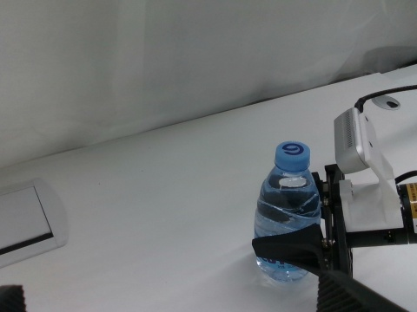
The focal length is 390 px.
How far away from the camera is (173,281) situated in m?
0.421

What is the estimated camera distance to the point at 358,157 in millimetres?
307

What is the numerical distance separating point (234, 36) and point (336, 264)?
39.5 cm

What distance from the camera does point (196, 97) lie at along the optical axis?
0.637m

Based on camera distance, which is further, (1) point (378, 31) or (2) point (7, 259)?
(1) point (378, 31)

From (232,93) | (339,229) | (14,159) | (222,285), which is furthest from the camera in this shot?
(232,93)

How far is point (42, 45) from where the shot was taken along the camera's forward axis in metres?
0.441

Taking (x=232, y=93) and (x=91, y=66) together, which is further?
(x=232, y=93)

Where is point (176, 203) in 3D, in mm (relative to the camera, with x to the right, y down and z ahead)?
(-42, 62, 505)

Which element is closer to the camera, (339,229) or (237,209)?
(339,229)

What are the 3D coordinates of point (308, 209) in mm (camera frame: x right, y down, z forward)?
(87, 48, 348)

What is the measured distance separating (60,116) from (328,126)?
399mm

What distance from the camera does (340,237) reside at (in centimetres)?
32.4

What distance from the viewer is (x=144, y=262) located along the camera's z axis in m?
0.437

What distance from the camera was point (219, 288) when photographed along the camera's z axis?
1.369 feet

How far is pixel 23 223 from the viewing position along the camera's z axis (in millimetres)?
466

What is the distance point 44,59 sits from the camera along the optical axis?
45.3 centimetres

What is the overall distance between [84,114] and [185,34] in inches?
7.00

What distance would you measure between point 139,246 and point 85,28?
0.262 metres

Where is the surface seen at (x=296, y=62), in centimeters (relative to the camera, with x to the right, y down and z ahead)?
(16.0, -17.2, 72.7)

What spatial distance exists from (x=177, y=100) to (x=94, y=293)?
0.322m

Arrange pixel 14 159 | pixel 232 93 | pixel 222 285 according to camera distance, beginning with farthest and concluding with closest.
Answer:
pixel 232 93
pixel 14 159
pixel 222 285

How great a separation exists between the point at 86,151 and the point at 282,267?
0.329 m
